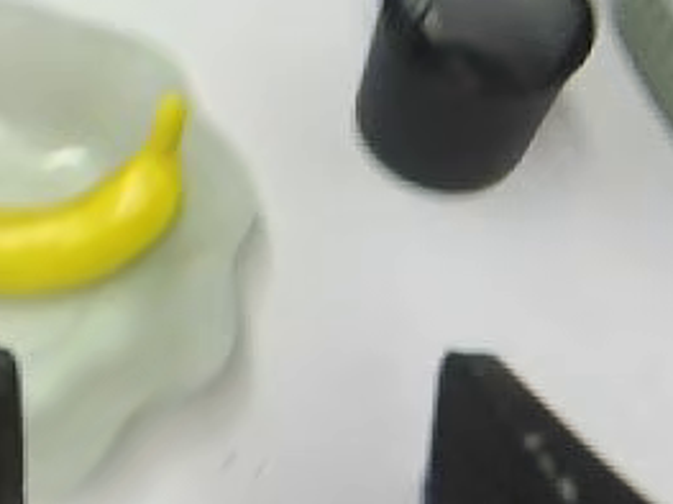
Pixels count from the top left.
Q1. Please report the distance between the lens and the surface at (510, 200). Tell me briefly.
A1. Seen from the camera, the surface at (510, 200) lies at a depth of 56.1 centimetres.

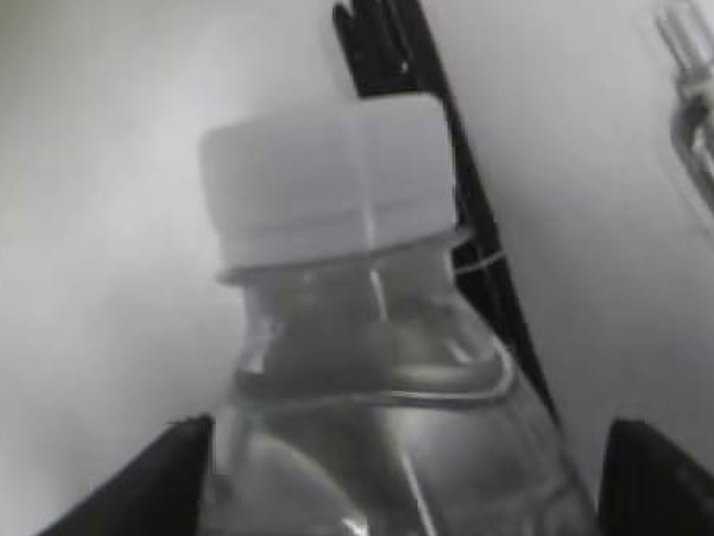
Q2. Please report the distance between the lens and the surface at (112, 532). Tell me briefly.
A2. Seen from the camera, the surface at (112, 532) lies at a depth of 8.6 centimetres.

